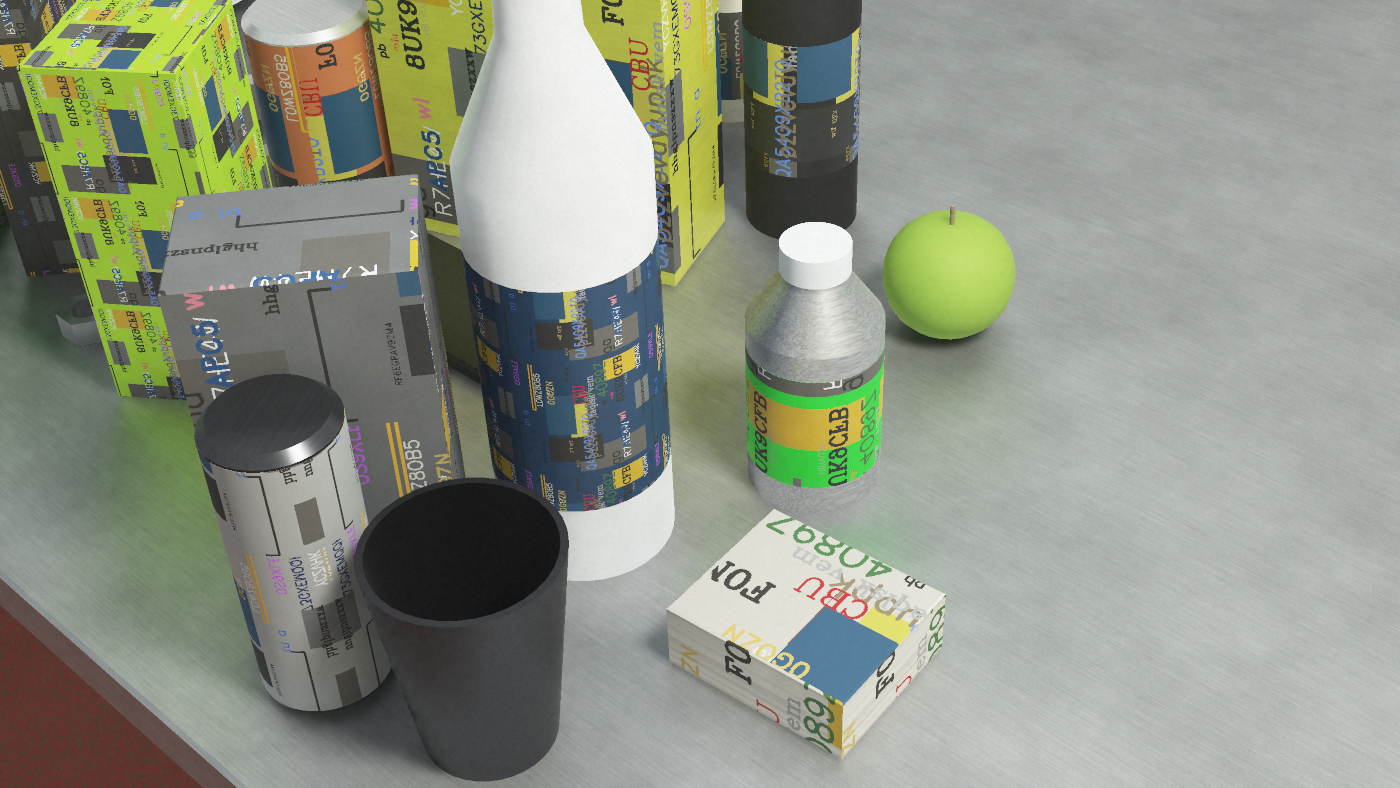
[request] Compare the surface at (1097, 332) with the can located at (293, 537): which one is closer to the camera? Reply in plain English.
[reply] The can located at (293, 537), I think.
[request] Compare the surface at (874, 92) with the bottle located at (814, 376): which one is closer to the camera? Reply in plain English.
[reply] The bottle located at (814, 376), I think.
[request] Compare the box located at (806, 630) with the surface at (114, 262): which one is closer to the camera? Reply in plain English.
[reply] The box located at (806, 630), I think.
[request] Compare the surface at (64, 490) with the surface at (516, 63): which one is closer to the camera? Reply in plain English.
[reply] The surface at (516, 63), I think.
[request] is the camera less than 200 centimetres away from the surface at (221, 557)
[reply] Yes
